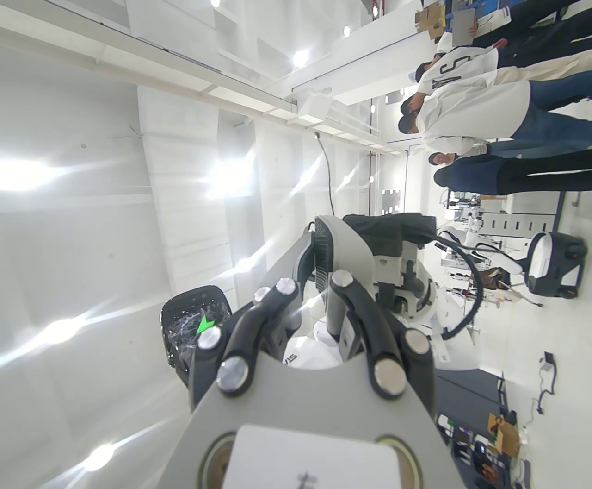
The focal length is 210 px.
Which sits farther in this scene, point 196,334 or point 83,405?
point 83,405

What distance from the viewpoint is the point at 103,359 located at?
3.95 metres

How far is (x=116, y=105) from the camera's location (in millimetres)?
3632

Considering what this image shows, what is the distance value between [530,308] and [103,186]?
24.424 ft

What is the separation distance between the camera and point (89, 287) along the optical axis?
3705 millimetres

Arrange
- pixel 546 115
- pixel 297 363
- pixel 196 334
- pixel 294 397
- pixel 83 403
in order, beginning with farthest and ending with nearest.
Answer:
pixel 83 403 > pixel 546 115 > pixel 196 334 > pixel 297 363 > pixel 294 397

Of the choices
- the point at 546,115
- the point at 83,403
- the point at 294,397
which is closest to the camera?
the point at 294,397

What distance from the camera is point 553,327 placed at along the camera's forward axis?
96.42 inches

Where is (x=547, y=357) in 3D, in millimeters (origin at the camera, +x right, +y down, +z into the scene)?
(2806, 1539, 2460)

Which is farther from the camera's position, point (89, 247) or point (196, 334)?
point (89, 247)

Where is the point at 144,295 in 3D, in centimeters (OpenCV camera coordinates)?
(-352.9, 139.0, 428.6)

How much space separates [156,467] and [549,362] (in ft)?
25.48

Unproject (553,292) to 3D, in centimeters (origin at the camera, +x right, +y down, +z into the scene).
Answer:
(254.1, 67.8, 218.0)

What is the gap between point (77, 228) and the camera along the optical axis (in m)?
3.49

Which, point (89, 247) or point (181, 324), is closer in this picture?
point (181, 324)

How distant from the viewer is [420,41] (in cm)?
402.1

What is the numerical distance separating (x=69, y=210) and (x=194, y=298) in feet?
15.41

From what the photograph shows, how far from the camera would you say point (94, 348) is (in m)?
3.84

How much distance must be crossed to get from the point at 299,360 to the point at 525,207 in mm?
3735

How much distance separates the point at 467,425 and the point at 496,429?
487mm

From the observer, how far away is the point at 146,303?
14.215ft

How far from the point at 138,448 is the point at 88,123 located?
259.27 inches

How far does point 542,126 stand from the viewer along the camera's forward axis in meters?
1.51
